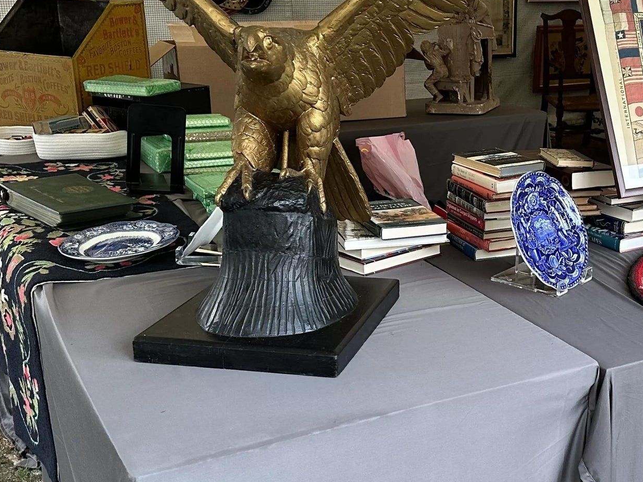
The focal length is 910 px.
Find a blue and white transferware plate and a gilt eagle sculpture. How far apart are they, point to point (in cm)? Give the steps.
Blue and white transferware plate: at (549, 231), depth ≈ 159.3 cm
Gilt eagle sculpture: at (363, 20), depth ≈ 152.3 cm
Difference across the image ≈ 49.1 cm
Depth difference = 159.3 - 152.3 = 7.0 cm
Distance = √(difference across the image² + depth difference²) = √(49.1² + 7.0²) = 49.6 cm
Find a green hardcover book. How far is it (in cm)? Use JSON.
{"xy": [66, 199], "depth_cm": 183.9}
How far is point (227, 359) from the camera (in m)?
1.33
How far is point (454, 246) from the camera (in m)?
1.78
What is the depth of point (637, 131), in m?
1.71
